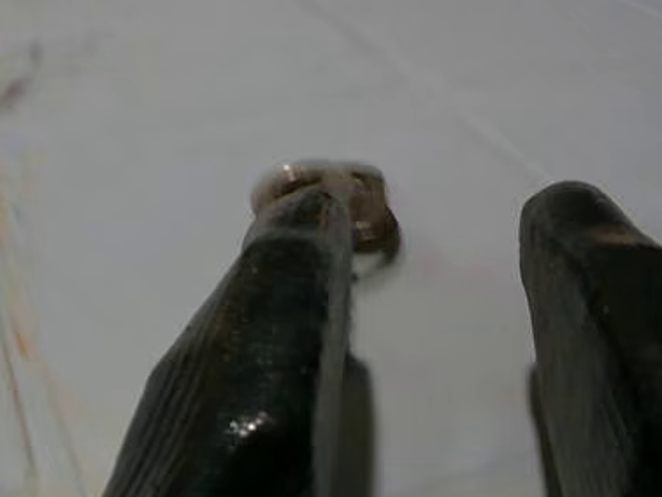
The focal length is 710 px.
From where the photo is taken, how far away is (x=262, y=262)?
83mm

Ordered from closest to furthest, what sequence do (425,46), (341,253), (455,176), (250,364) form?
(250,364) < (341,253) < (455,176) < (425,46)

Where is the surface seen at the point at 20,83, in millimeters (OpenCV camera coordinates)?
(-80, -43, 185)

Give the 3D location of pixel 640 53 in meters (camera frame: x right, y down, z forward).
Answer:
(0.100, -0.063, 0.218)

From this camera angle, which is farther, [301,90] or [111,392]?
[301,90]

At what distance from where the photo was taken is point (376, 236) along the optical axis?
138mm

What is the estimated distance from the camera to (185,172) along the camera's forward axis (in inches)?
6.12

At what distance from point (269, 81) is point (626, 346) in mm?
143

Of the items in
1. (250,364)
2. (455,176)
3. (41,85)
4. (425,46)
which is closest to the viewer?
(250,364)

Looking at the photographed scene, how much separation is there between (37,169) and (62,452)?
0.074m

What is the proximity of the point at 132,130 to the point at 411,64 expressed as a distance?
8.3cm

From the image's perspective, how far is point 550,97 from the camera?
0.191 metres

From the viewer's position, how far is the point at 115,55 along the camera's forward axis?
0.200 meters

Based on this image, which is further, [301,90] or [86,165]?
[301,90]

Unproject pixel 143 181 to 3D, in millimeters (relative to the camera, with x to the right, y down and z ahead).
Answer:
(-40, -14, 153)

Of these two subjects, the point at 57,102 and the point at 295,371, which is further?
the point at 57,102

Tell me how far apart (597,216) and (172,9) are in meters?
0.176

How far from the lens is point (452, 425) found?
0.349 feet

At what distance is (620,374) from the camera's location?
6.6cm

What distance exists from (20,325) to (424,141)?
95mm

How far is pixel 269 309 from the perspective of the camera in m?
0.074

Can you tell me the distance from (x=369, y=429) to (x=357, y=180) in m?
0.060

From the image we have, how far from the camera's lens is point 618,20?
242 millimetres
